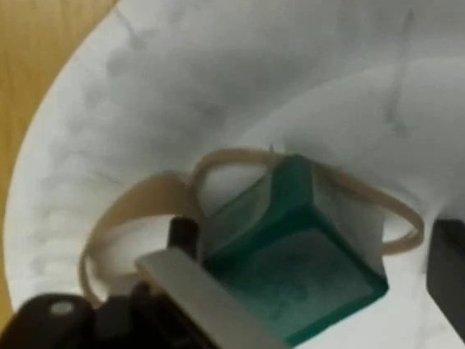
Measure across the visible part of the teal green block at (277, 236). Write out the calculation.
Real span ~ 3.7 cm
Endpoints: (244, 192), (340, 319)
Span in pixels = sqrt((340 - 244)**2 + (319 - 192)**2) = 159 px
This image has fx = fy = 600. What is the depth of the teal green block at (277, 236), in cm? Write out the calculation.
Depth = focal length * real span / span in pixels = 600 * 3.7 / 159 = 14.0 cm
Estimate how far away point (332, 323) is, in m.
0.143
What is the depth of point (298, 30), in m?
0.139
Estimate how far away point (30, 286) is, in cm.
17.6
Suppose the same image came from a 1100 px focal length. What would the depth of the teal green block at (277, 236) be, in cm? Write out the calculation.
Depth = focal length * real span / span in pixels = 1100 * 3.7 / 159 = 25.6 cm
